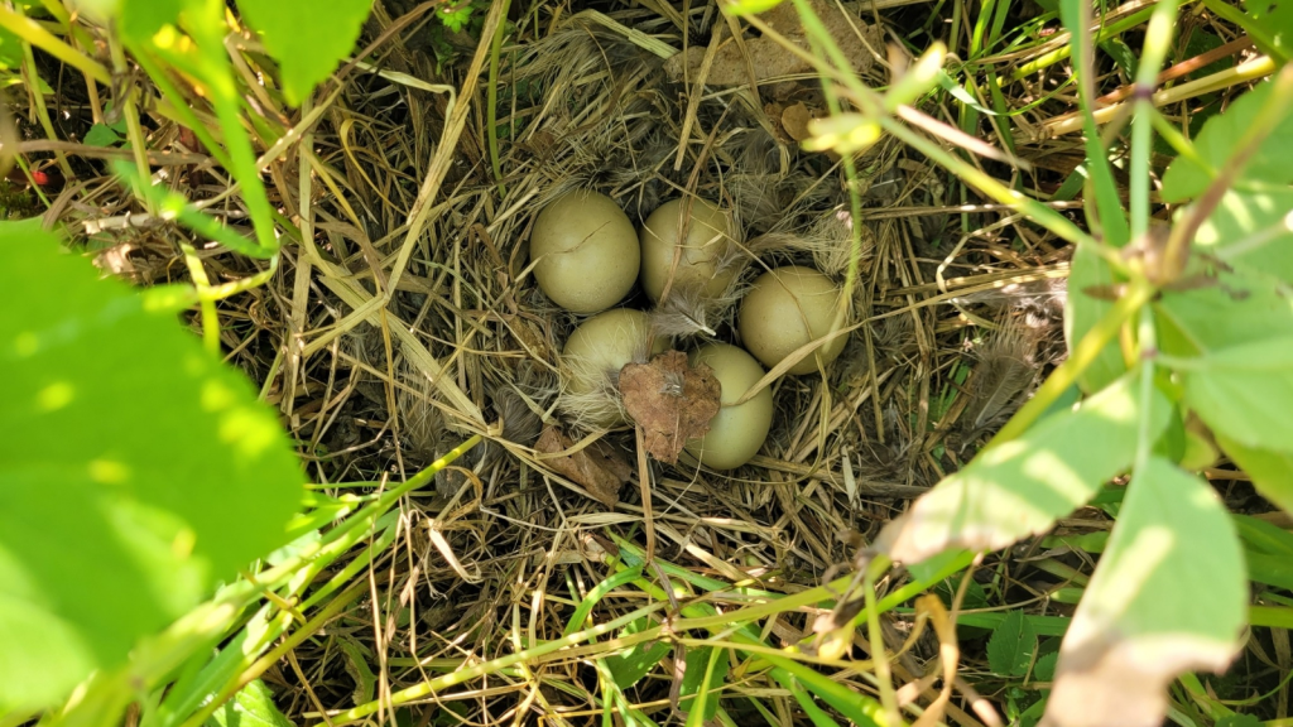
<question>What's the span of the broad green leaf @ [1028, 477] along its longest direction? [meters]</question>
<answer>Looks like 0.083 m.</answer>
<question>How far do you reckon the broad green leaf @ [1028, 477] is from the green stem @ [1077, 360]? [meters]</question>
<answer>About 0.041 m apart.</answer>
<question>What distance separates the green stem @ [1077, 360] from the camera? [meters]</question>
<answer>0.277 m from the camera.</answer>
